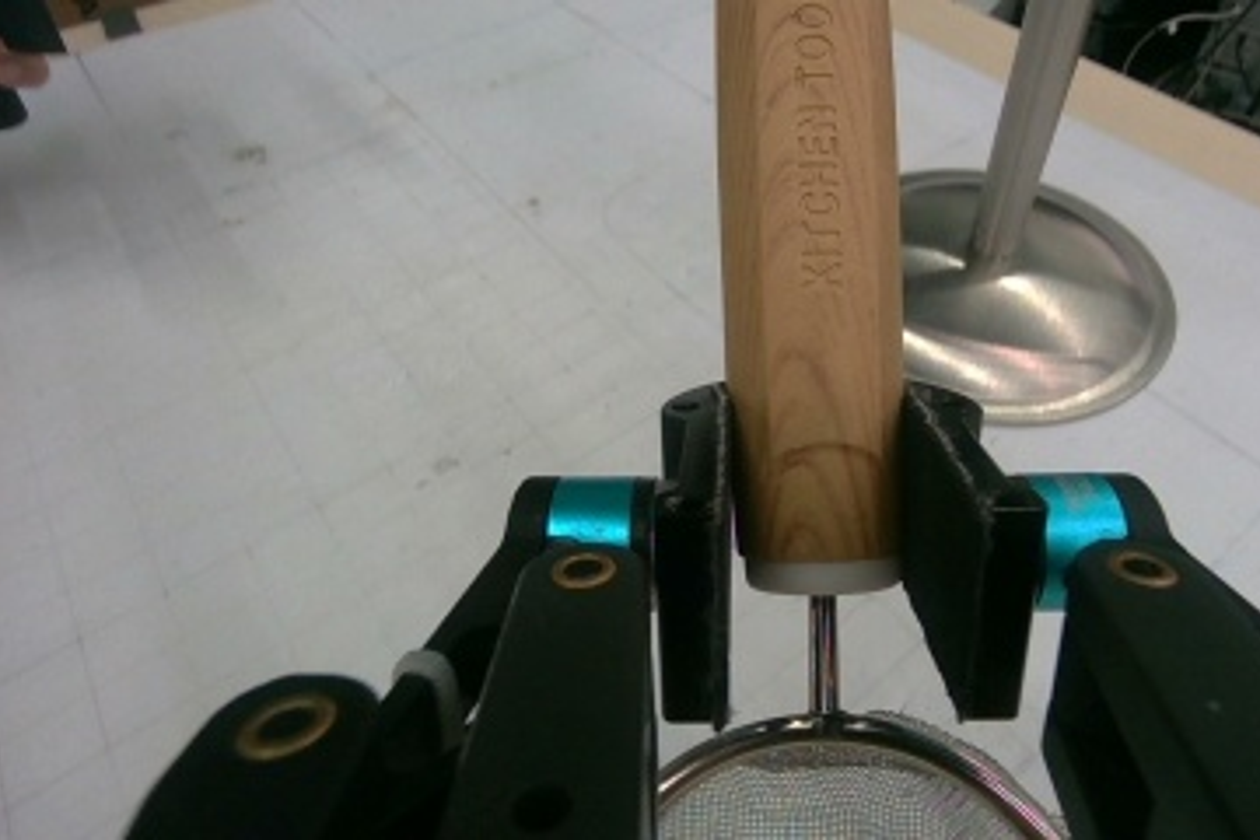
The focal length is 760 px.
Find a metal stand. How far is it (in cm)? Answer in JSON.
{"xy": [1037, 288], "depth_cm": 28.7}
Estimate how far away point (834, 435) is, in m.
0.099
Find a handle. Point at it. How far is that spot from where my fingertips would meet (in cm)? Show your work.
Where the fingertips would meet: at (793, 478), depth ≈ 11.2 cm
Handle: at (810, 169), depth ≈ 9.9 cm
Forward = object depth - fingertip depth = 9.9 - 11.2 = -1.3 cm
Right of the fingertips ≈ 0.1 cm
Down from the fingertips ≈ -4.1 cm
Straight-line distance = √(forward² + right² + down²) = √((-1.3)² + 0.1² + (-4.1)²) = 4.3 cm
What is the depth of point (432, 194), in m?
0.354
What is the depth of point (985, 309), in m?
0.283
